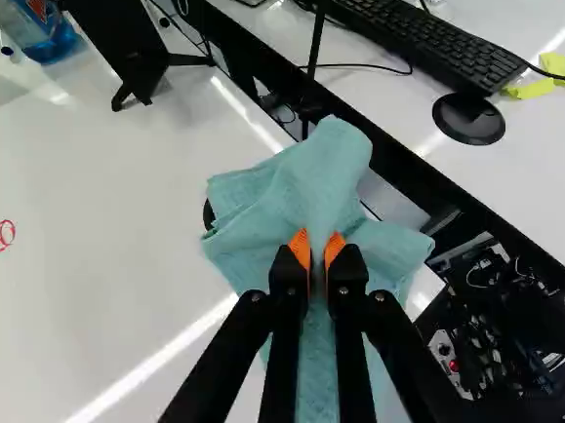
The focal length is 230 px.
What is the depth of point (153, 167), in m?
0.272
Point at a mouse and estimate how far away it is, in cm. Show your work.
Position in the image: (468, 119)
Edge pixels: (432, 114), (505, 124)
Span in the image = √((505 - 432)² + (124 - 114)²) = 74 px
True span ≈ 9.0 cm
Depth = focal length · true span / span in the image = 230 · 9.0 / 74 = 28.0 cm
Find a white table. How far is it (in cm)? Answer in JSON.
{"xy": [102, 199], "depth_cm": 25.2}
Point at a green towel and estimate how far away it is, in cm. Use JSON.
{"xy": [331, 174], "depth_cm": 17.5}
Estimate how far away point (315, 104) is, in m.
0.331
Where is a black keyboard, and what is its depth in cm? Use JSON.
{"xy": [404, 27], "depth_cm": 34.0}
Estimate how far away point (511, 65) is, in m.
0.314
